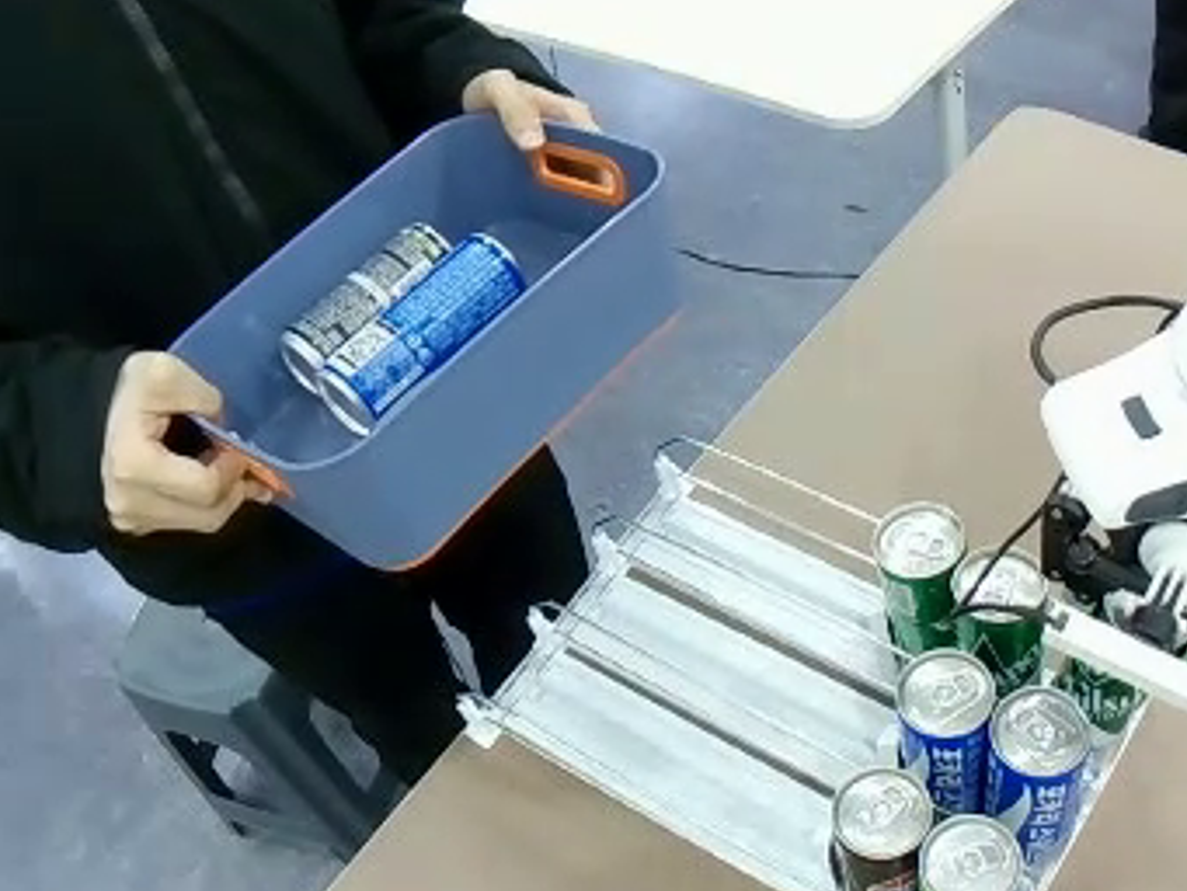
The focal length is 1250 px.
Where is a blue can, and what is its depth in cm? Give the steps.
Location: (478, 283)
Endpoints: (331, 408), (507, 255)
Span in the image = sqrt((507 - 331)^2 + (408 - 255)^2) = 233 px
Real span: about 13.6 cm
Distance from the camera = focal length * real span / span in the image = 1250 * 13.6 / 233 = 73.0 cm
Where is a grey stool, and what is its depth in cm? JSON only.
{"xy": [200, 690], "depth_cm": 147.2}
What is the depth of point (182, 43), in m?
0.639
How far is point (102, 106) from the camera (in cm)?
61.6
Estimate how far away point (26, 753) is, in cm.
197.6
